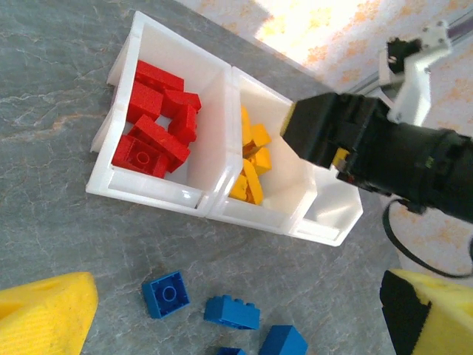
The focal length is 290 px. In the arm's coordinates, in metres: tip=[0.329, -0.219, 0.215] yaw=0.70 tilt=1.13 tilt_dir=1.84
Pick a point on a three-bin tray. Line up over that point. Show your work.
Three-bin tray: pixel (148, 194)
Spot straight below the gripper: (74, 318)
Gap right in the image: about 0.029 m
Gap up in the image: about 0.103 m
Image right, in the arm's axes = (cos(yaw), sin(yaw)) = (cos(0.70), sin(0.70)) = (0.765, 0.644)
Image up, in the arm's axes = (-sin(yaw), cos(yaw)) = (-0.644, 0.765)
Move = gap right * image right + gap up * image up = 0.029 * (0.765, 0.644) + 0.103 * (-0.644, 0.765) = (-0.044, 0.097) m
Goal = tip + move = (0.329, -0.219) + (-0.044, 0.097) = (0.285, -0.122) m
Distance to move = sqrt((-0.044)^2 + 0.097^2) = 0.107 m
Lined up to begin with (within 0.02 m)? 0.107 >= 0.02, so no
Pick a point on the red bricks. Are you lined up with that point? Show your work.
Red bricks: pixel (160, 137)
Spot straight below the gripper: (74, 318)
Gap right in the image: about 0.032 m
Gap up in the image: about 0.170 m
Image right, in the arm's axes = (cos(yaw), sin(yaw)) = (cos(0.70), sin(0.70)) = (0.765, 0.644)
Image up, in the arm's axes = (-sin(yaw), cos(yaw)) = (-0.644, 0.765)
Move = gap right * image right + gap up * image up = 0.032 * (0.765, 0.644) + 0.170 * (-0.644, 0.765) = (-0.085, 0.151) m
Goal = tip + move = (0.329, -0.219) + (-0.085, 0.151) = (0.244, -0.068) m
Distance to move = sqrt((-0.085)^2 + 0.151^2) = 0.173 m
Lined up (within 0.02 m)? 0.173 >= 0.02, so no
